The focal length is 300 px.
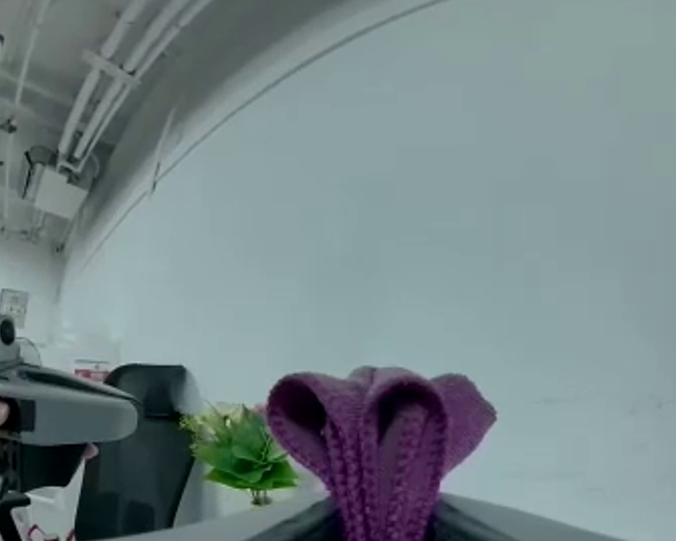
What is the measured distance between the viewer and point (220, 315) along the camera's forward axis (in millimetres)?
859

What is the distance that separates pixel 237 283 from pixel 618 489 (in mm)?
927

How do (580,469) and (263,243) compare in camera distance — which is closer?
(580,469)

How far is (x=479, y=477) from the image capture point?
0.347m

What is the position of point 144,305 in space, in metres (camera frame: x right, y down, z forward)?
(-0.863, 0.125, 1.283)

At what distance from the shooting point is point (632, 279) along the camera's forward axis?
0.312m

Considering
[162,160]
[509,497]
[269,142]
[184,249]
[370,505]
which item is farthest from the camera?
[162,160]

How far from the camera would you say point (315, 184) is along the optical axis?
76.9cm

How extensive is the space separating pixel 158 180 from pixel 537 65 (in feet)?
5.773

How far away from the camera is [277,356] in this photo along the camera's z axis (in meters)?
0.674

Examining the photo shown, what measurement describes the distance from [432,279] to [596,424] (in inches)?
13.38

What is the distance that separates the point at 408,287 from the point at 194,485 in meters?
0.795

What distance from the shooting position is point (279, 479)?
1.207ft

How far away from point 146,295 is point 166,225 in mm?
319

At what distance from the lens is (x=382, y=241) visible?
0.593m

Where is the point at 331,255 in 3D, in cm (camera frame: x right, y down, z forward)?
(-1.3, -3.2, 66.1)

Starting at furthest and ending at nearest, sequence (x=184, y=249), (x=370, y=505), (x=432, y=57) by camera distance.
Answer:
1. (x=184, y=249)
2. (x=432, y=57)
3. (x=370, y=505)

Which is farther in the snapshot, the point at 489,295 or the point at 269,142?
the point at 269,142

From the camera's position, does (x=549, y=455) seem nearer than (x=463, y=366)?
Yes

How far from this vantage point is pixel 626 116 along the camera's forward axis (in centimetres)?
38.0

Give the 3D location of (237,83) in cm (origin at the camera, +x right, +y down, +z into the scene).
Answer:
(-48.3, -87.7, 137.7)

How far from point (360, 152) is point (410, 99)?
17.0 centimetres

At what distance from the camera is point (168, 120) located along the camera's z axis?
1.915m
